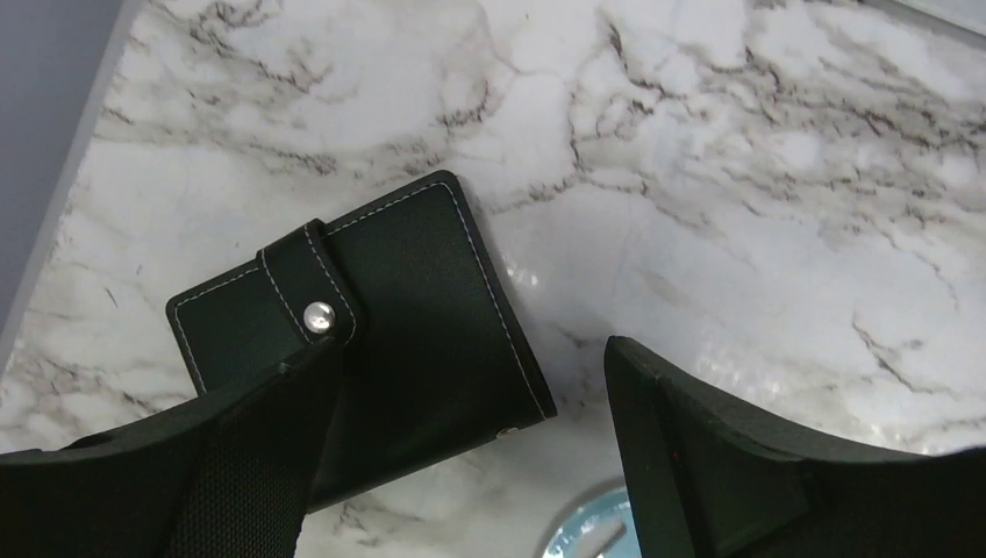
Input: Estimate how far from the lens the card holder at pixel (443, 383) is.
A) 9.9 in
B) 26.9 in
C) 6.0 in
D) 16.3 in
Output: C) 6.0 in
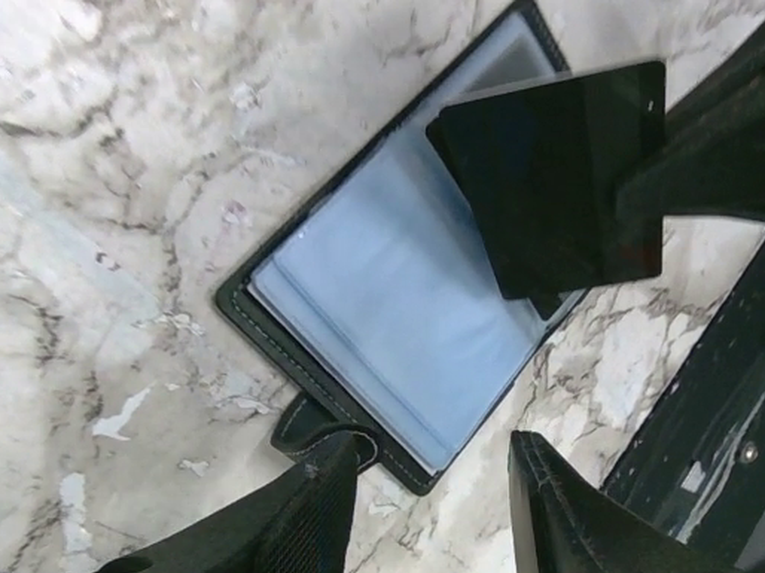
Input: Estimate how far from the lens the card holder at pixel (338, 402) is.
A) 5.2 in
B) 8.2 in
C) 2.1 in
D) 3.3 in
Output: B) 8.2 in
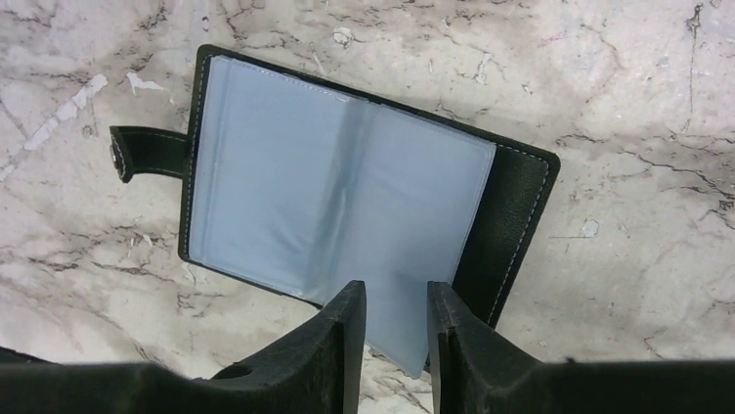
Input: Estimate how far from the lens the card holder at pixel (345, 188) is.
A) 7.2 in
B) 4.1 in
Output: A) 7.2 in
